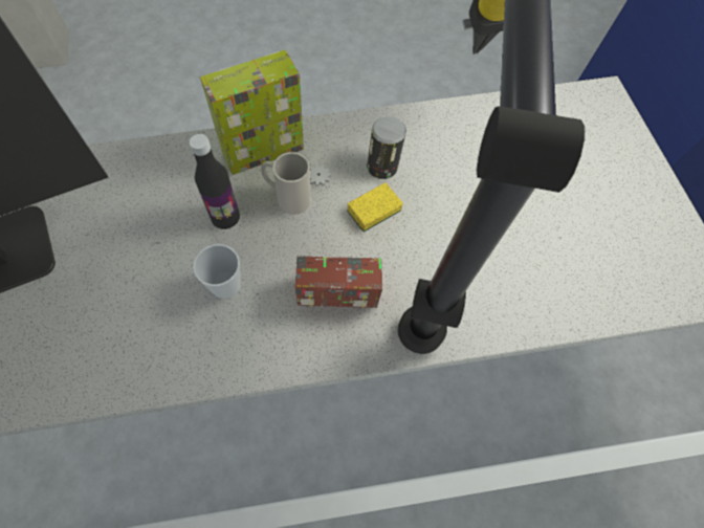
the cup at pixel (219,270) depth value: 88.8 centimeters
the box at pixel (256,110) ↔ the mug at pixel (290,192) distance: 16.2 centimeters
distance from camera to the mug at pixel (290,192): 89.3 centimeters
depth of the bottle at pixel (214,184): 81.2 centimeters
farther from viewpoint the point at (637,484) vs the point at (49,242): the point at (637,484)
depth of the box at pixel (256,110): 87.2 centimeters
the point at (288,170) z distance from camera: 93.5 centimeters
